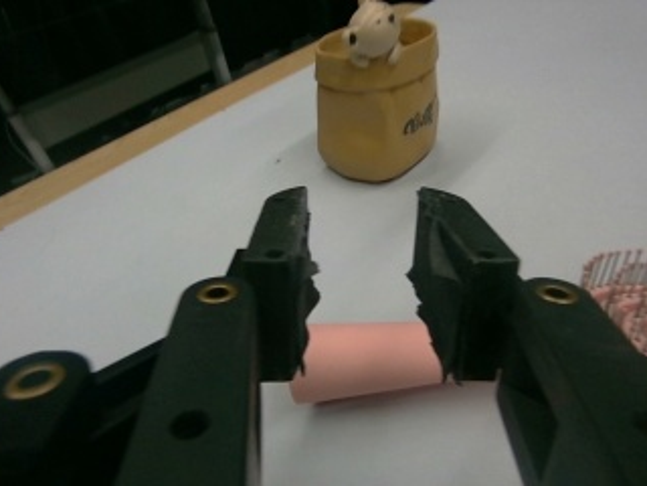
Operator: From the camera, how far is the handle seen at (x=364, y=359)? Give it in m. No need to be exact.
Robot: About 0.16 m
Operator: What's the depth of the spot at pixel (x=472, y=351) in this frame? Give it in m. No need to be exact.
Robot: About 0.08 m
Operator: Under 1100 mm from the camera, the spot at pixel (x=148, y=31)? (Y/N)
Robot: N
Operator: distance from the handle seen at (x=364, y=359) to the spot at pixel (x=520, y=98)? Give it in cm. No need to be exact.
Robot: About 28 cm
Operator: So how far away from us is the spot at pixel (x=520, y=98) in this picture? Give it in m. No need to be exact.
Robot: About 0.34 m
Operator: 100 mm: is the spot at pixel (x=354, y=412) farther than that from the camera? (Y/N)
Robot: Y
